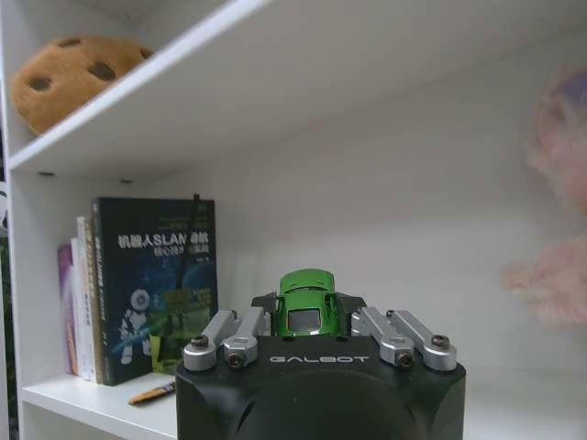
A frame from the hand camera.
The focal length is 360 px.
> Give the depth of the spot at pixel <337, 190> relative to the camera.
51.0 centimeters
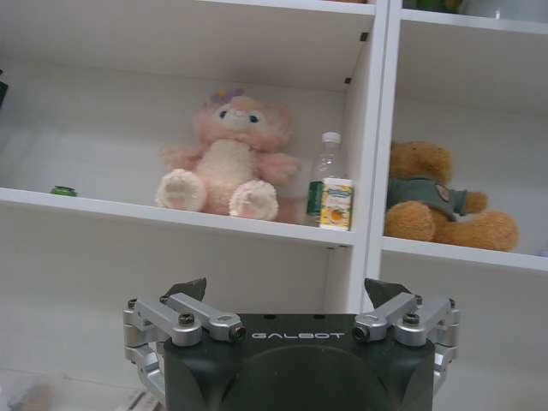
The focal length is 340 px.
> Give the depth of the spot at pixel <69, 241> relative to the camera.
70.5 centimeters
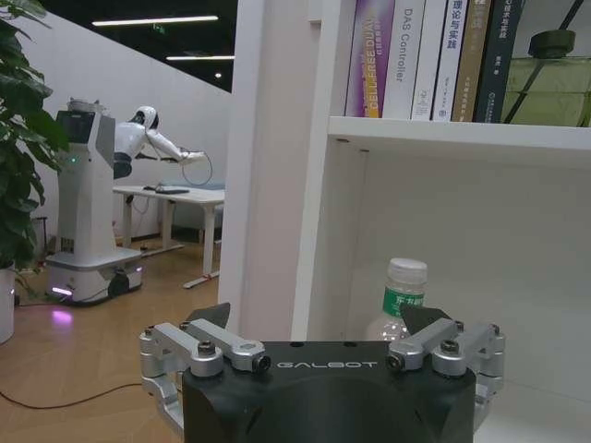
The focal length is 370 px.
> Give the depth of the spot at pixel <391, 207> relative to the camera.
58.0 centimeters
